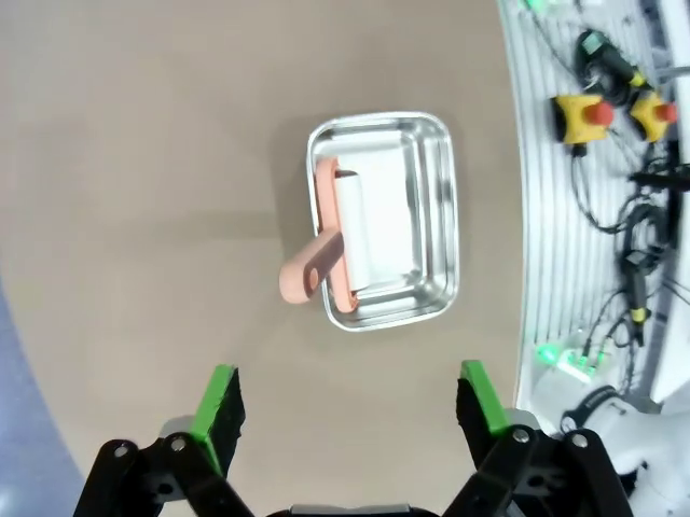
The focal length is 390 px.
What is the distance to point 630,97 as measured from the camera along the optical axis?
57.3 centimetres

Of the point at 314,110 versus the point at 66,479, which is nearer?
the point at 314,110

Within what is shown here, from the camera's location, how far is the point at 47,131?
293 millimetres

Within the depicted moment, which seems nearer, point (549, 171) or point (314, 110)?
point (314, 110)

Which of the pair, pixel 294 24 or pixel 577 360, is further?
pixel 577 360

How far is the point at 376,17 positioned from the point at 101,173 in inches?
12.15

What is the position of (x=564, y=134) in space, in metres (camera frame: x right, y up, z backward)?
(0.361, 0.214, -0.549)

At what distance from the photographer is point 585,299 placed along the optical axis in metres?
0.664

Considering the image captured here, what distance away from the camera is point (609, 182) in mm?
614

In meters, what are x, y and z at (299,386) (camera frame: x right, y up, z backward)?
(-0.049, -0.132, -0.409)

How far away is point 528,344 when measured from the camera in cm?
65.0

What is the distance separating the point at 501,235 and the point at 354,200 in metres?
0.193

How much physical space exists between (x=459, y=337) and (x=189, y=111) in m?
0.376

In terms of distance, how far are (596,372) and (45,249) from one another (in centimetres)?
85.1

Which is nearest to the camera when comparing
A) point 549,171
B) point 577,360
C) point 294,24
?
point 294,24

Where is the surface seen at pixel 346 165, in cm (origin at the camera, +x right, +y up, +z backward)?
(0.2, 9.4, -36.5)

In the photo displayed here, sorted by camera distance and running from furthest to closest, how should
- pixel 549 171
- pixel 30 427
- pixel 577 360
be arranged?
pixel 30 427 > pixel 577 360 > pixel 549 171

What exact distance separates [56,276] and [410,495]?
20.85 inches

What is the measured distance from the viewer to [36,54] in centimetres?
26.8

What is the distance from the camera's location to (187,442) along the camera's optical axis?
0.324 feet

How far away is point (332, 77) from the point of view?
1.127 ft

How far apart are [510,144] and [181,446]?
0.420 m

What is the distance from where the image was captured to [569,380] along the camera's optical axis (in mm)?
615
